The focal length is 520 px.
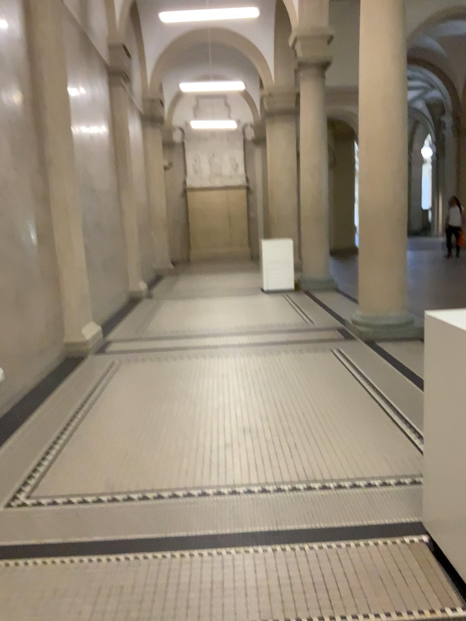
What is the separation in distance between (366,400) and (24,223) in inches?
131

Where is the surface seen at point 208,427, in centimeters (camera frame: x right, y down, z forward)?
(-17, 82, 360)

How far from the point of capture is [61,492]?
2.83 meters

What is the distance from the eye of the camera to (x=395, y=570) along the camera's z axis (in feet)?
6.82

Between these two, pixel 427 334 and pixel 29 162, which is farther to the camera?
pixel 29 162

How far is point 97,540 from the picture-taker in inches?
93.8

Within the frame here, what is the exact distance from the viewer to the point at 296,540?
230cm

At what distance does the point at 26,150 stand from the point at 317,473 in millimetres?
3920

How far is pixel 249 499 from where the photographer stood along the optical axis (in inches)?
105

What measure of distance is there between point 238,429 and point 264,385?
3.04 feet

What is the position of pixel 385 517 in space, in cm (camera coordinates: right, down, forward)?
(71, 97, 245)

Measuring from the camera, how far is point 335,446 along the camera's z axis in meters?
3.19

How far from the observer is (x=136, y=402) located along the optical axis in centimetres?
414

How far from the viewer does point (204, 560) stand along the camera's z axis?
220 centimetres

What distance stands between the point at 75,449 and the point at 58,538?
0.97m

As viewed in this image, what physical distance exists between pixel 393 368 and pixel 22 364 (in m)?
3.26

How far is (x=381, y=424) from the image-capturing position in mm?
3482

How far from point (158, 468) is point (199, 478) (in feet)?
0.93

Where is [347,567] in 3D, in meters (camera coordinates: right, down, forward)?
(0.46, 1.05, 2.11)
